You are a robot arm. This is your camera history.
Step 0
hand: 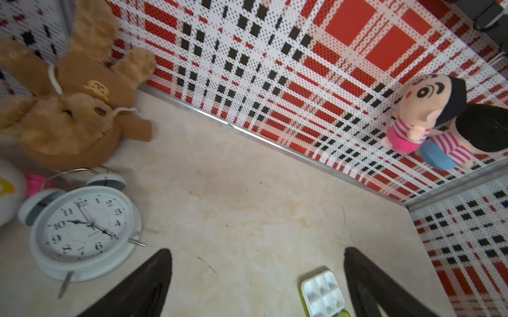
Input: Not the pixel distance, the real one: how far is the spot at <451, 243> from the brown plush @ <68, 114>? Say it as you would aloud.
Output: One hundred seven centimetres
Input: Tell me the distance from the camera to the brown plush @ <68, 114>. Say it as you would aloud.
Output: Twenty-five centimetres
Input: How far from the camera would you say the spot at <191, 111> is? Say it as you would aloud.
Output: Fifty-two centimetres
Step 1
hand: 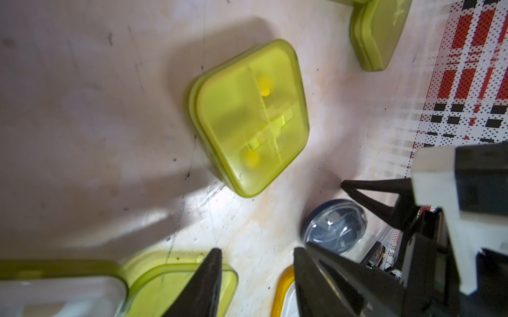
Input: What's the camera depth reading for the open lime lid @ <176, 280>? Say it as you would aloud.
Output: Eleven centimetres
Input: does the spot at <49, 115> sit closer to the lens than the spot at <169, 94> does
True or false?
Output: True
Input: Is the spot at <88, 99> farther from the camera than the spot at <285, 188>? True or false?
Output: False
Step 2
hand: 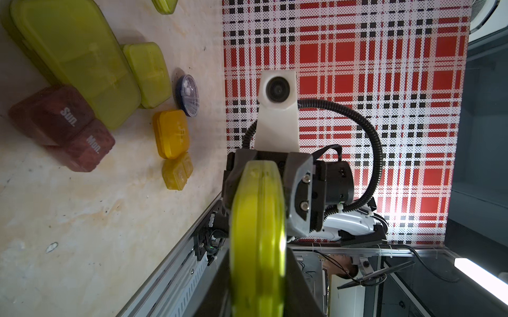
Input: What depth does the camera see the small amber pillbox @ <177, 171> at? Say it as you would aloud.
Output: Twenty-nine centimetres
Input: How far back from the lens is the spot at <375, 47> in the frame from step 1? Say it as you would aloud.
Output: Seventeen centimetres
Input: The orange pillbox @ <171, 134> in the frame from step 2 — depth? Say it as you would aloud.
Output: Twenty-eight centimetres
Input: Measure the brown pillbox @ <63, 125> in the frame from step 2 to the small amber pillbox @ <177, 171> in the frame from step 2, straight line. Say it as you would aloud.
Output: Seventeen centimetres
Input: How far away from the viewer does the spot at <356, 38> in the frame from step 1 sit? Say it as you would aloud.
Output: Sixteen centimetres
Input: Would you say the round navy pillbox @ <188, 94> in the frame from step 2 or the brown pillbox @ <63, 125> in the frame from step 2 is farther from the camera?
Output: The round navy pillbox
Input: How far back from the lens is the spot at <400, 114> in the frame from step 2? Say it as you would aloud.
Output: Seventy-one centimetres
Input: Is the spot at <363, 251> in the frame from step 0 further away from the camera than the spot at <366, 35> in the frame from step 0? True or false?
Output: True
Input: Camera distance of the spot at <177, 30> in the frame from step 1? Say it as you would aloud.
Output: Eight centimetres
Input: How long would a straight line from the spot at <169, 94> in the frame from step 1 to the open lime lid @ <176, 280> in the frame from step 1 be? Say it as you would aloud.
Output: Ten centimetres
